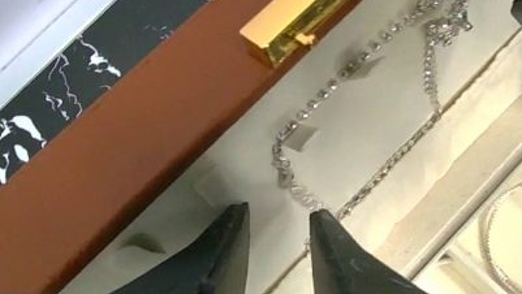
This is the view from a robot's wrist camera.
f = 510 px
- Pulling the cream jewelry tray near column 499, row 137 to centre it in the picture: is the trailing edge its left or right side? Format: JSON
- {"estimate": "right"}
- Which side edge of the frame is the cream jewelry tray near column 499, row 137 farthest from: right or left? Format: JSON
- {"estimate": "left"}
